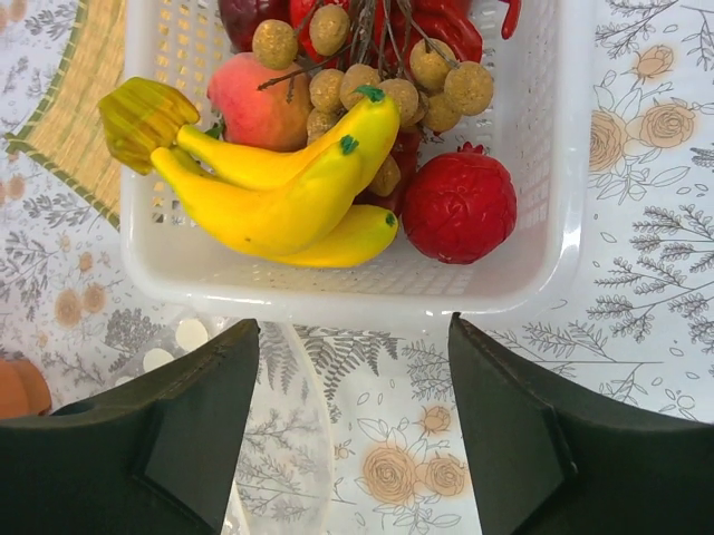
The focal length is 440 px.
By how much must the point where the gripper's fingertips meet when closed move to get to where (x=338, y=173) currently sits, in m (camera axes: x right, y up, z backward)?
(-0.007, 0.063, -0.047)

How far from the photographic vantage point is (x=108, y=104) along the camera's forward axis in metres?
0.25

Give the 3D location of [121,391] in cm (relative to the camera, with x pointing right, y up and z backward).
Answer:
(-4.7, -2.4, -8.6)

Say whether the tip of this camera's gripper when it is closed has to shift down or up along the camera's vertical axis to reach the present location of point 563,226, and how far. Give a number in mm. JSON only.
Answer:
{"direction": "up", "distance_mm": 39}

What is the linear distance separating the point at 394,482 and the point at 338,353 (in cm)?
10.1

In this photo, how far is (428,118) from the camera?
0.775 feet

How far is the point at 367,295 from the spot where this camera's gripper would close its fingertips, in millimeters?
75

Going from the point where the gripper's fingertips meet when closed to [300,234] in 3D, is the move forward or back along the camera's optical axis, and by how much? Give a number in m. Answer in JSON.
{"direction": "forward", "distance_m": 0.072}

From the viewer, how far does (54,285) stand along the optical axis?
0.46 m

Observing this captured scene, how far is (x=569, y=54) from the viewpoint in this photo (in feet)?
0.60

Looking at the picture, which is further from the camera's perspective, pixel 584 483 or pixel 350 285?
pixel 350 285

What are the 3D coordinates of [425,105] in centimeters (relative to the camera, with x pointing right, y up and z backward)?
(3.6, 8.8, -23.0)

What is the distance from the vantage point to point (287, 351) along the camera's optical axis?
35.3 cm

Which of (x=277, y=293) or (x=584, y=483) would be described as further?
(x=277, y=293)

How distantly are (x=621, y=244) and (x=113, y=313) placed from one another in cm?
43.7

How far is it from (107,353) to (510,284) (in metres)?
0.40

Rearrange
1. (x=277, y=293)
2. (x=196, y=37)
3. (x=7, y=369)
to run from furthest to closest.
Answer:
(x=7, y=369) → (x=196, y=37) → (x=277, y=293)

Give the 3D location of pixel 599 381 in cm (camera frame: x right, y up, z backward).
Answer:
(15.0, -6.8, -26.9)

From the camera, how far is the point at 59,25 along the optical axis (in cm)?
46.5

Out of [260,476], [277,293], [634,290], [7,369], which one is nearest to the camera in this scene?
[277,293]

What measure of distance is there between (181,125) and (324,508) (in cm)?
29.6

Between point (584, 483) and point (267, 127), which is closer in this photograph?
point (584, 483)

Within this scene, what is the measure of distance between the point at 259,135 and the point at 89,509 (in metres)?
0.25

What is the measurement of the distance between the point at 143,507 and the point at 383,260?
0.810ft

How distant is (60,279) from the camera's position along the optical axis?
457mm

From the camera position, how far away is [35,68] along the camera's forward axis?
0.48 meters

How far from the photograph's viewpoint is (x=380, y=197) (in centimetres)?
25.3
